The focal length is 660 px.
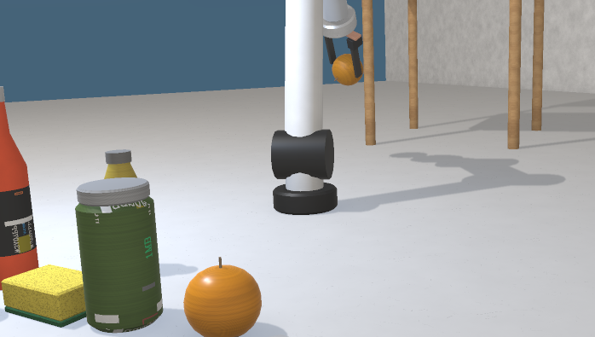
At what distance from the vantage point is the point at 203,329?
583mm

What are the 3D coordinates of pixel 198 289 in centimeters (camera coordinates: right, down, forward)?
(-8.7, 10.6, 58.4)

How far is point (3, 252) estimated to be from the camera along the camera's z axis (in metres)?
0.760

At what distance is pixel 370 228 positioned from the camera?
964 millimetres

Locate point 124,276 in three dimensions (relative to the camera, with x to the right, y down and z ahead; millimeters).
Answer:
(-161, 101, 618)

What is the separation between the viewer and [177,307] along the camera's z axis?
2.262 ft

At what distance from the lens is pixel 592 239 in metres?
0.860

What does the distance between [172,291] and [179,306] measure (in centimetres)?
5.0

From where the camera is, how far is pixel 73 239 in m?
0.977

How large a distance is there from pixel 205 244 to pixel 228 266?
31.8cm

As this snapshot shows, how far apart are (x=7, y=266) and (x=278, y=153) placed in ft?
1.465

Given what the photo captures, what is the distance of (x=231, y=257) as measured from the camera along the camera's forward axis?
0.855 meters

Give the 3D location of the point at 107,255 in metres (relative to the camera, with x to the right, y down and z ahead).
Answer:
(-0.175, 0.080, 0.613)

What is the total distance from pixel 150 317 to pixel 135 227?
0.092 metres

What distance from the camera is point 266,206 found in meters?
1.130

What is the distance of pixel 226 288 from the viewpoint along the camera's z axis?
0.579 metres
